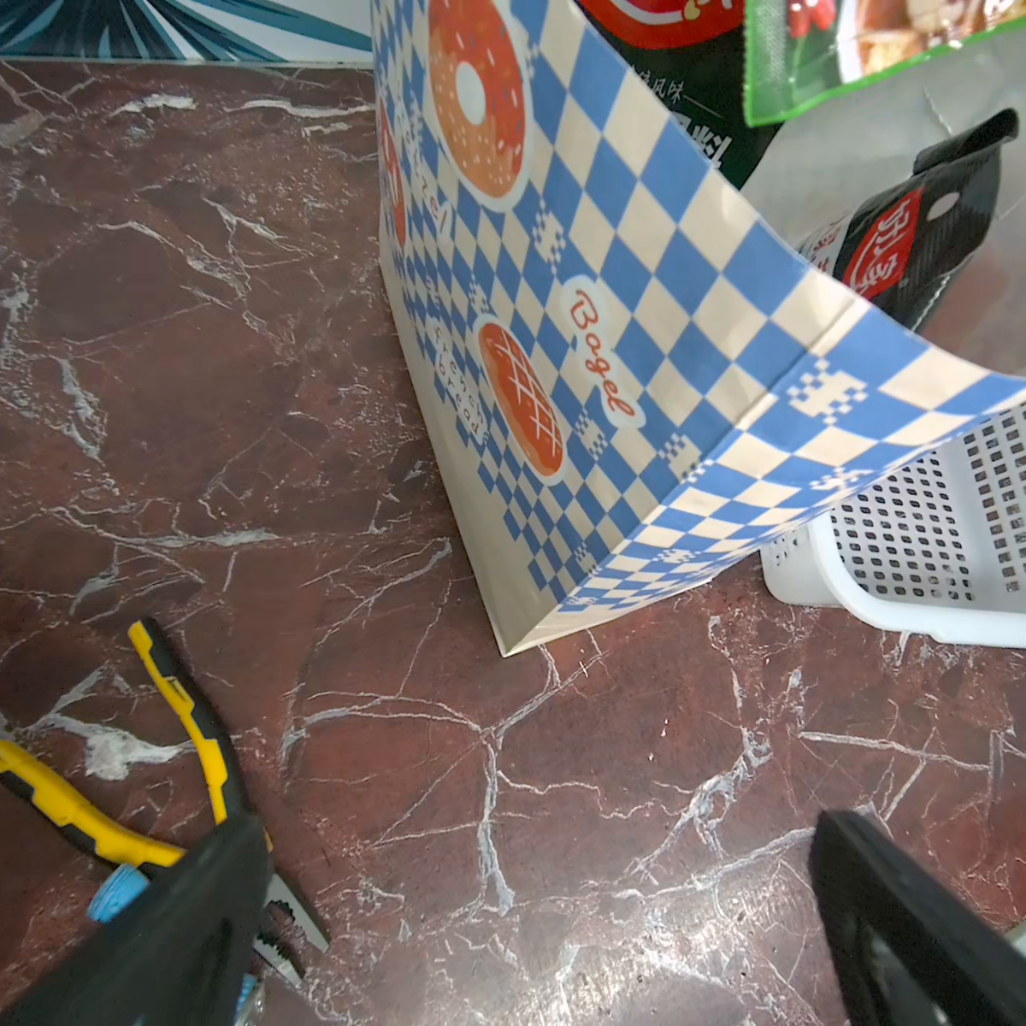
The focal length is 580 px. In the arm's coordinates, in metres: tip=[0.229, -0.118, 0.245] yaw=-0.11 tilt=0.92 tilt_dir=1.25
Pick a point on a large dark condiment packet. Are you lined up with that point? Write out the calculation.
Large dark condiment packet: pixel (895, 250)
Spot straight below the gripper: (418, 802)
Error right in the picture ≈ 0.113 m
Error up in the picture ≈ 0.147 m
Picture right, in the arm's axes = (cos(yaw), sin(yaw)) = (cos(-0.11), sin(-0.11)) = (0.994, -0.110)
Picture up, in the arm's axes = (-sin(yaw), cos(yaw)) = (0.110, 0.994)
Move = error right × picture right + error up × picture up = 0.113 × (0.994, -0.110) + 0.147 × (0.110, 0.994) = (0.128, 0.134) m
Goal = tip + move = (0.229, -0.118) + (0.128, 0.134) = (0.357, 0.016) m
Length of the move = √(0.128² + 0.134²) = 0.185 m
Lined up (within 0.02 m)? 0.185 ≥ 0.02, so no
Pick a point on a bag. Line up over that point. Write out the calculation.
Bag: pixel (668, 390)
Spot straight below the gripper: (418, 802)
Error right in the picture ≈ 0.027 m
Error up in the picture ≈ 0.081 m
Picture right, in the arm's axes = (cos(yaw), sin(yaw)) = (cos(-0.11), sin(-0.11)) = (0.994, -0.110)
Picture up, in the arm's axes = (-sin(yaw), cos(yaw)) = (0.110, 0.994)
Move = error right × picture right + error up × picture up = 0.027 × (0.994, -0.110) + 0.081 × (0.110, 0.994) = (0.036, 0.078) m
Goal = tip + move = (0.229, -0.118) + (0.036, 0.078) = (0.265, -0.040) m
Length of the move = √(0.036² + 0.078²) = 0.086 m
Lined up before moving (within 0.02 m)? 0.086 ≥ 0.02, so no
